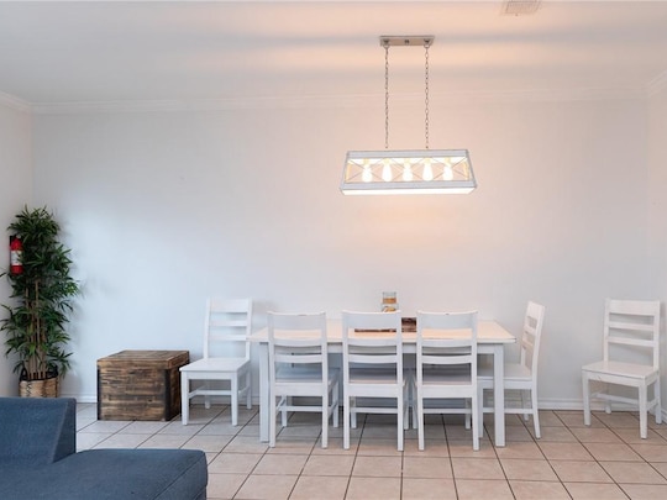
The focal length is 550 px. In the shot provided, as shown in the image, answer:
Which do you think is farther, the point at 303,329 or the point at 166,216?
the point at 166,216

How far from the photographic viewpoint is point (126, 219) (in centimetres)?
491

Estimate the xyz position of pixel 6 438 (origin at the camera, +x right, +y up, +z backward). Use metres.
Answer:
(-1.42, -0.82, -2.46)

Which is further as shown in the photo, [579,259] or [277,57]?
[579,259]

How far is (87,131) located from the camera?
496 cm

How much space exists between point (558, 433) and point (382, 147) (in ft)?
8.45

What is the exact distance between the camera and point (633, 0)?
284 cm

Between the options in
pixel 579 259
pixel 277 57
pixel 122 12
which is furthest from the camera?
pixel 579 259

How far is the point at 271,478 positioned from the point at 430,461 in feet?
3.20

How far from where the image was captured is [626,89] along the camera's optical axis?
171 inches

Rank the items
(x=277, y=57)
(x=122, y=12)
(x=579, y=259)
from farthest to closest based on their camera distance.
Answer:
1. (x=579, y=259)
2. (x=277, y=57)
3. (x=122, y=12)

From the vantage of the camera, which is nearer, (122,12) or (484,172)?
(122,12)

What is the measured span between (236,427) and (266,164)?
2.14 m

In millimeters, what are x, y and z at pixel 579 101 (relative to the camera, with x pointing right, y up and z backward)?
(2004, 1205, -4426)

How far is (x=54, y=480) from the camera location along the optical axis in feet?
7.23

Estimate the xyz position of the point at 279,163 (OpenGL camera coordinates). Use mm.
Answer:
(-455, 736, -4732)

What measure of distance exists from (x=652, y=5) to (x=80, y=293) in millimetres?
4713

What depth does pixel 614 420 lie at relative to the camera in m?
4.11

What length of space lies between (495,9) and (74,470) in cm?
298

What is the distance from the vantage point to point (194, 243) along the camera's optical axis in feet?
15.8

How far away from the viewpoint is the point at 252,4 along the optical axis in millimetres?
2934

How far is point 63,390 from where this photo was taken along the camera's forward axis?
195 inches

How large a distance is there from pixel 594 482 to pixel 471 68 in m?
2.78
